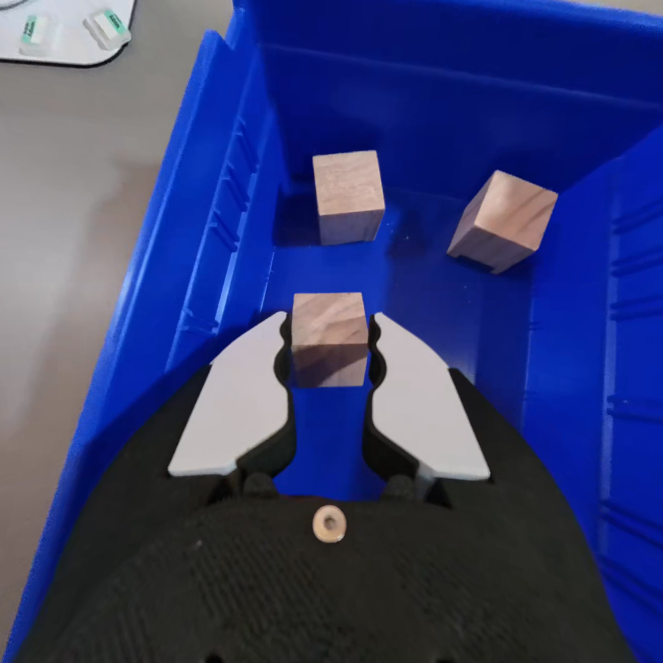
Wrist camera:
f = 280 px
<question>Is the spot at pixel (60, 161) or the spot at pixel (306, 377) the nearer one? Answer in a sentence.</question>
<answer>It's the spot at pixel (306, 377).</answer>
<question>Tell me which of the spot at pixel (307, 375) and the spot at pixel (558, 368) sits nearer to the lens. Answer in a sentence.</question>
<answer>The closer one is the spot at pixel (307, 375).</answer>
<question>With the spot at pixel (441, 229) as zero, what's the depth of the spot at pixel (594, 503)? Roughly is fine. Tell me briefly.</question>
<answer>Roughly -0.07 meters.</answer>
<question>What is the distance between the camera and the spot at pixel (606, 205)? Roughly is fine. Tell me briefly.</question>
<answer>Approximately 0.15 meters.</answer>
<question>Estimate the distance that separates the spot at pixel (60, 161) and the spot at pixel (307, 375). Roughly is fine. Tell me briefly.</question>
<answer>Straight line: 0.26 meters.</answer>
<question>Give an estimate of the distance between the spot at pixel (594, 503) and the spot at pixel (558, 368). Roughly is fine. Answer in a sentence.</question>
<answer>That's roughly 0.07 meters.</answer>
